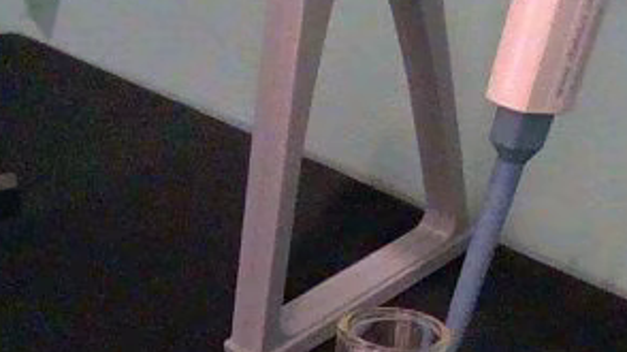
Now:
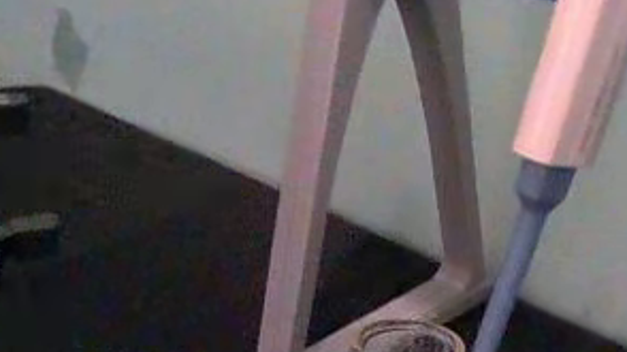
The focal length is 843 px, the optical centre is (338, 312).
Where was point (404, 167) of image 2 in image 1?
[384, 112]
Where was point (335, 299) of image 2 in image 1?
[314, 251]
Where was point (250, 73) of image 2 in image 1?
[224, 16]
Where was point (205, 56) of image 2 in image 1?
out of view
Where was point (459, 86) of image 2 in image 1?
[436, 25]
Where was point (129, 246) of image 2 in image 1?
[103, 200]
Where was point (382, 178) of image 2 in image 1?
[362, 124]
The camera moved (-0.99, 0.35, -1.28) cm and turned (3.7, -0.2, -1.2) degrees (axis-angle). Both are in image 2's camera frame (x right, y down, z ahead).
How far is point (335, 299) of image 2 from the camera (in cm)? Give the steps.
Same point in image 1: (314, 251)
Lens distortion: small
Without the rotation = (314, 251) rotated by (-3.7, 0.2, 1.2) degrees = (318, 305)
Shift in x = 318 - 335 = -17 px
Pixels from centre = 318 - 338 = -20 px
Depth = (focal length × move right - pixels from centre × move ahead) / shift = (843 × (-0.99) - (-20) × (-1.28)) / (-17) = (-834.57 - 25.6) / (-17) = -860.17 / (-17) = 50.6 cm
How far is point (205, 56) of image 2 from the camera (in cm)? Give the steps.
Same point in image 1: out of view, so can't triangulate
Depth by eye ≈ 63.4 cm
